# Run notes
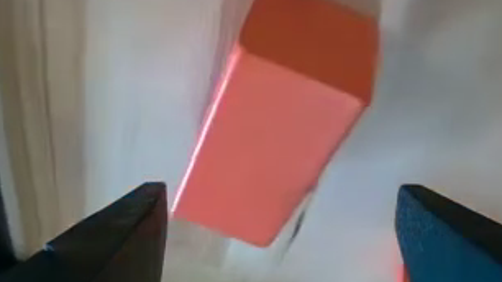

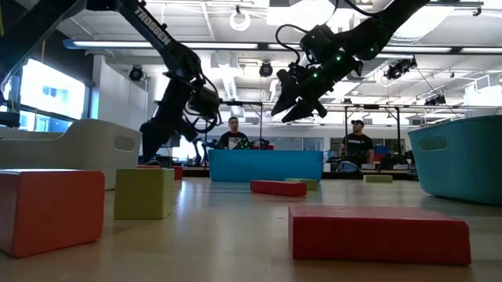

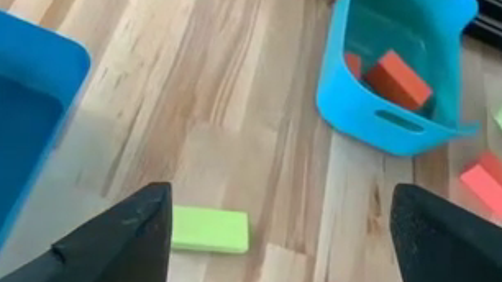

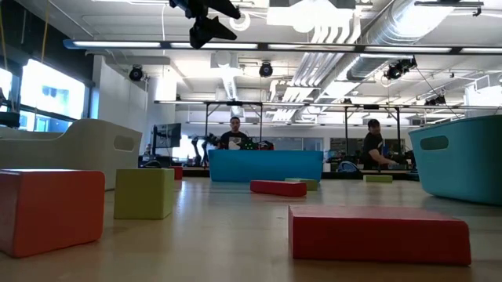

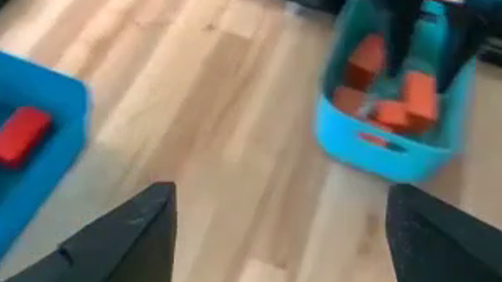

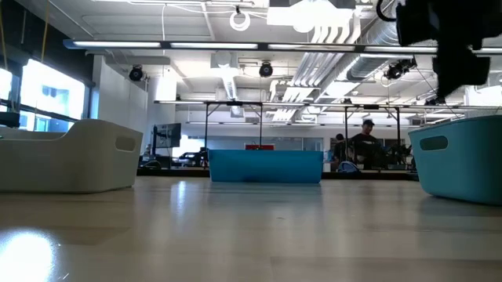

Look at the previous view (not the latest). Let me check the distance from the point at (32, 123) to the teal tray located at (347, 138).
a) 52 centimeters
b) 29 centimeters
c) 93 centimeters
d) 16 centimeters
b

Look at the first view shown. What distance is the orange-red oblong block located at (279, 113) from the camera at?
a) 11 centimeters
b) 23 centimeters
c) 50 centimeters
a

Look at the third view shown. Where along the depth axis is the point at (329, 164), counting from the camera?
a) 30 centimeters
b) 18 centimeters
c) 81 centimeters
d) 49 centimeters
d

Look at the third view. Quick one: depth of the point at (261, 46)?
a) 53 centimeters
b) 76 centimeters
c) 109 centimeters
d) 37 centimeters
a

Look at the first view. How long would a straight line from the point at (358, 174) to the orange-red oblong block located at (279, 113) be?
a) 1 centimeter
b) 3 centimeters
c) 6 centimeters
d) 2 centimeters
c

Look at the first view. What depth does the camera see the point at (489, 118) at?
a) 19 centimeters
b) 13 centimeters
b

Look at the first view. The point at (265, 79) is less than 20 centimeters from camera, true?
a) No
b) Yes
b

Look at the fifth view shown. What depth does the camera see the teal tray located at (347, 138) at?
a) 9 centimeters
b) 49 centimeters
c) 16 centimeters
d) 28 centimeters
b

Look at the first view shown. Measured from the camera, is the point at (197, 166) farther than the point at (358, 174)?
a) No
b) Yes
a

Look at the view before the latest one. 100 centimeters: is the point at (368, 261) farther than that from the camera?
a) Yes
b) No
b

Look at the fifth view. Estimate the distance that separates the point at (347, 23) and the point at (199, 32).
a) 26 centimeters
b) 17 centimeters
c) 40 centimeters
b

